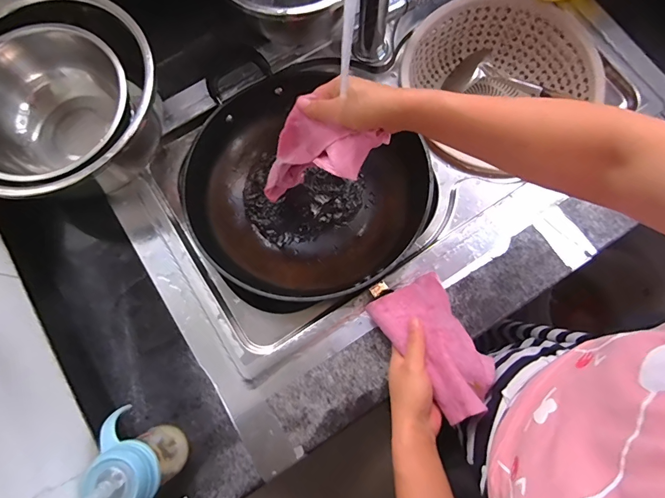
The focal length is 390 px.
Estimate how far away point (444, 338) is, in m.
0.42
